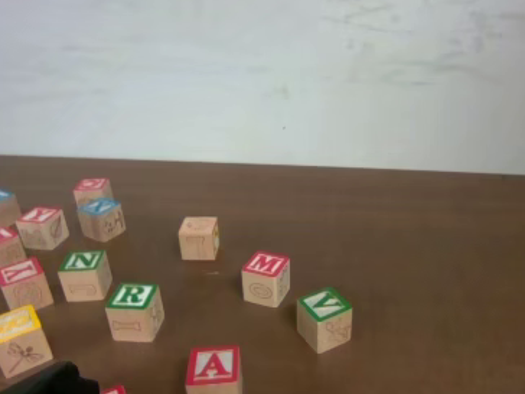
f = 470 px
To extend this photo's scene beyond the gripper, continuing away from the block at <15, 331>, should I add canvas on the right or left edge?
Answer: right
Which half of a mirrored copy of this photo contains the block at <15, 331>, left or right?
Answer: right
